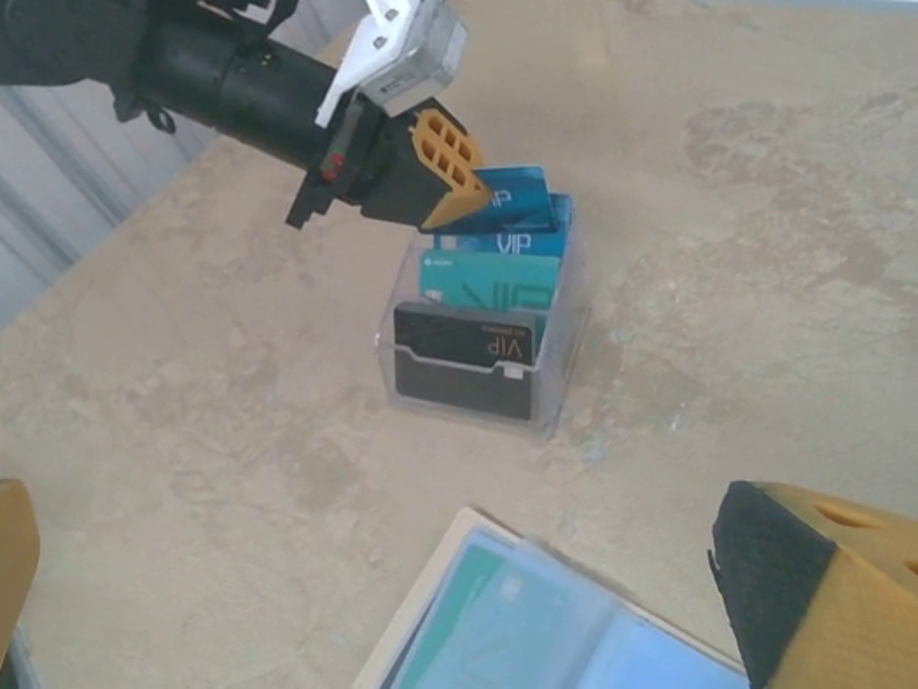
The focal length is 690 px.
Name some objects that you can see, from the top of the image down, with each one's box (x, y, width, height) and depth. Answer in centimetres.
clear plastic box: [376, 222, 213, 215], 41.7 cm
black VIP card: [393, 303, 142, 66], 38.7 cm
teal VIP card: [392, 528, 120, 161], 34.4 cm

